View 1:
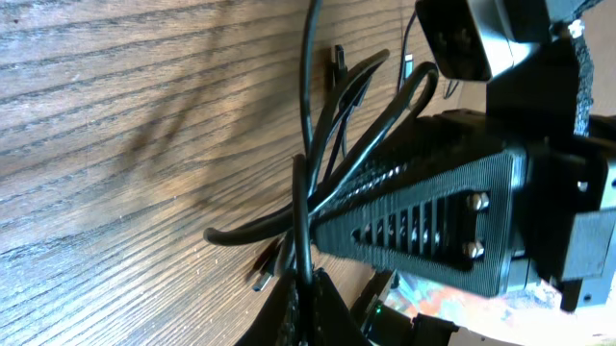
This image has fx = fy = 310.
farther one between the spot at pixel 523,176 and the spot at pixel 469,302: spot at pixel 469,302
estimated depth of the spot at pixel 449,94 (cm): 63
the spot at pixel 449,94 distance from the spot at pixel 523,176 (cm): 58
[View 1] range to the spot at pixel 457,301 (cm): 104
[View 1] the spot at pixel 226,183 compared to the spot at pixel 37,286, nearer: spot at pixel 37,286
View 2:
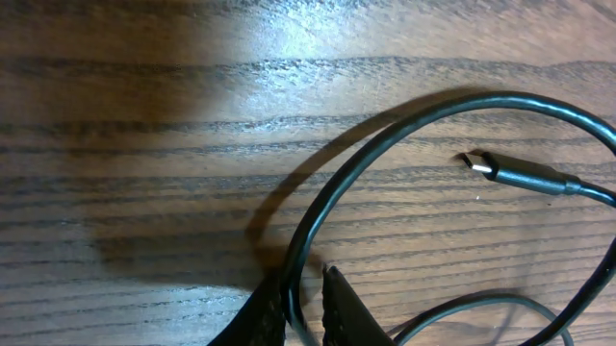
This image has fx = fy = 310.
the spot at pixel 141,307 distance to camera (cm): 8
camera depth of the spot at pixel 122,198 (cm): 7
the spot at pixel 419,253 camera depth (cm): 11
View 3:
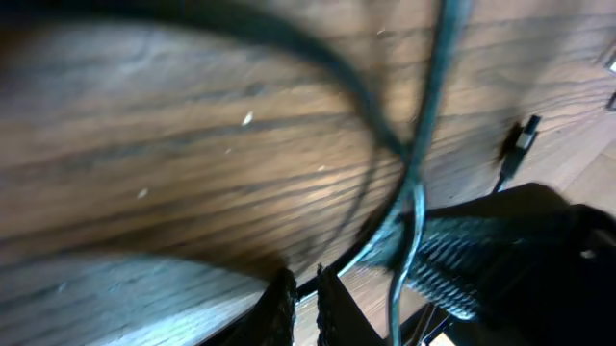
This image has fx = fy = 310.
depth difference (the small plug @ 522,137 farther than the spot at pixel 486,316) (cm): 2
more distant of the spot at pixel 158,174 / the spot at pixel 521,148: spot at pixel 521,148
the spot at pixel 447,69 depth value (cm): 8
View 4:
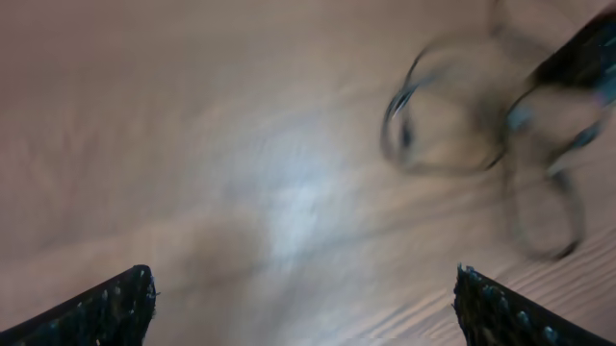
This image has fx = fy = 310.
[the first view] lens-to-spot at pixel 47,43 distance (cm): 9
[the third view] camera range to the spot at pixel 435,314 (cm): 44
